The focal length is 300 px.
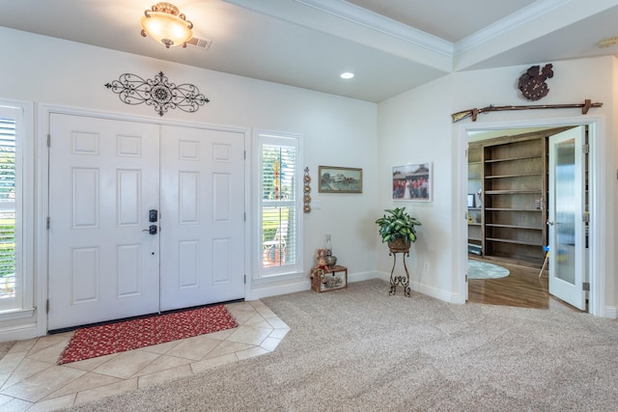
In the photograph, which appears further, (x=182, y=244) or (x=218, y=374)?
(x=182, y=244)

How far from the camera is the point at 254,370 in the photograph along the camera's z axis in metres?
2.20

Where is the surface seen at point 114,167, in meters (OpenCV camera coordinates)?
(-1.98, -0.39, 3.05)

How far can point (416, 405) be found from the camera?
1.82 metres

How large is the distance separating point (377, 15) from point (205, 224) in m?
2.85

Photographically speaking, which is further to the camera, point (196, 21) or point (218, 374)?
point (196, 21)

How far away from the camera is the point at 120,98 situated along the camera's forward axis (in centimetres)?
308

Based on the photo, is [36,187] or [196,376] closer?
[196,376]

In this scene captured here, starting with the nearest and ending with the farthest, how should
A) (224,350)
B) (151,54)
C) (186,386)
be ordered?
1. (186,386)
2. (224,350)
3. (151,54)

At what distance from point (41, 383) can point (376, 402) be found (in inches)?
88.2

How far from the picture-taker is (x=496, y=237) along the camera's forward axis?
6391 millimetres

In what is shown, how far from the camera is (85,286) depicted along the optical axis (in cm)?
295

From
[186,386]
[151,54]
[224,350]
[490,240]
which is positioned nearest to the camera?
[186,386]

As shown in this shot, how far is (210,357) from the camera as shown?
7.84 ft

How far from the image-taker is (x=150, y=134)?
126 inches

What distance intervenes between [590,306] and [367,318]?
2453mm

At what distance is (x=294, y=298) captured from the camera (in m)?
3.78

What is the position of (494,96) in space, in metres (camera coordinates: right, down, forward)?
(2.16, -1.27, 3.49)

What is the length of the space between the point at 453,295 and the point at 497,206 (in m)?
3.75

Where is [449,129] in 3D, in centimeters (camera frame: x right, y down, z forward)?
(171, -93, 366)

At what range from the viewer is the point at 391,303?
360cm

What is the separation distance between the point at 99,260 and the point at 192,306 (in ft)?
3.47

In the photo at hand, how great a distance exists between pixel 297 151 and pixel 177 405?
3032mm
